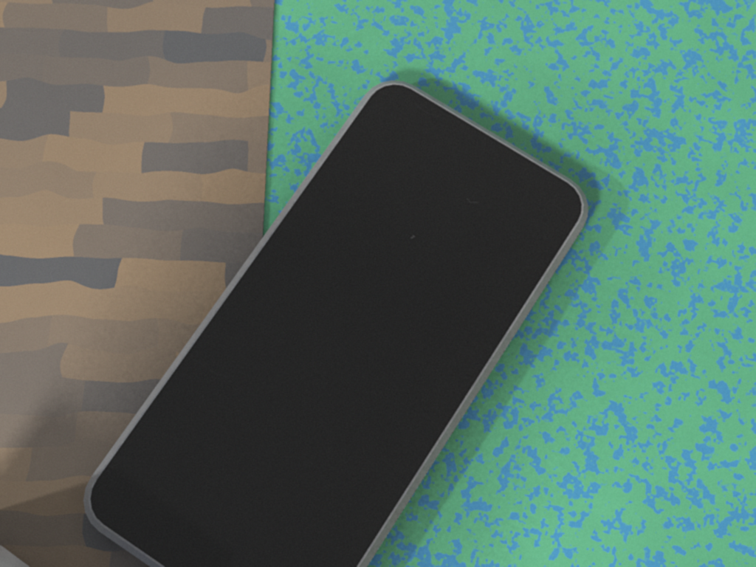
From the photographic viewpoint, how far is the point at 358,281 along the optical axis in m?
0.306

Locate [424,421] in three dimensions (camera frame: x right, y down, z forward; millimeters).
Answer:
(12, 34, 296)

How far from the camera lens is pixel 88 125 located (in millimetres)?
326

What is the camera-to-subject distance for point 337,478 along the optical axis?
292mm

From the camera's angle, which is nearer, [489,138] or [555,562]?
[555,562]

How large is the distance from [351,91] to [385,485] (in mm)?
110

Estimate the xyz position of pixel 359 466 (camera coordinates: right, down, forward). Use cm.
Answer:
(-0.5, 4.5, 29.3)

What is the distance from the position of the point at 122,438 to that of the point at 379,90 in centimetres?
11.4

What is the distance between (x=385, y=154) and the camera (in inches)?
12.44

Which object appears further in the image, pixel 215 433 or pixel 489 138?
pixel 489 138

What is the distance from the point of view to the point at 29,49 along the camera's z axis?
1.090 ft

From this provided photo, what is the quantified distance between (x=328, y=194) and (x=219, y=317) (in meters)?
0.043

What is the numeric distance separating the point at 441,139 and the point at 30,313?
0.117 metres

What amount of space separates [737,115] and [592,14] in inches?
1.95

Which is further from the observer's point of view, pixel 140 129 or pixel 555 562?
pixel 140 129

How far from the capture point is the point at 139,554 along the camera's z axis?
0.287 m

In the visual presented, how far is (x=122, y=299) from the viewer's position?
1.026 ft

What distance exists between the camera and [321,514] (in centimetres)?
29.0

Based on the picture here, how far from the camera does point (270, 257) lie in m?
0.308

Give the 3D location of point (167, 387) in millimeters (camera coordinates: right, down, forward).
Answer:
(-53, 26, 298)
